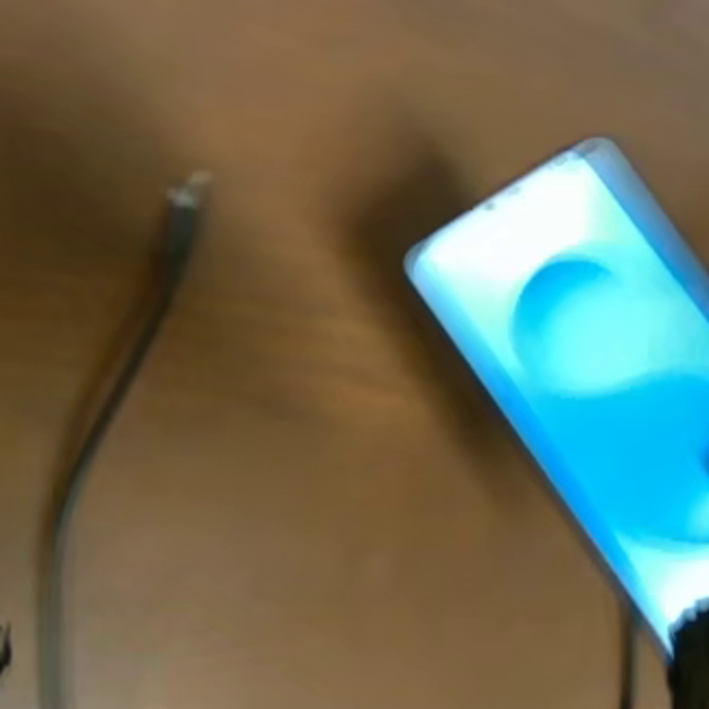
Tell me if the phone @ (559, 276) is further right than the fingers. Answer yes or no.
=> yes
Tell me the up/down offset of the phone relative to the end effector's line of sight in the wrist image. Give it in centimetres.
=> up: 0.8 cm
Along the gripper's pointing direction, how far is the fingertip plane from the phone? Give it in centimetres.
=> approx. 14.3 cm
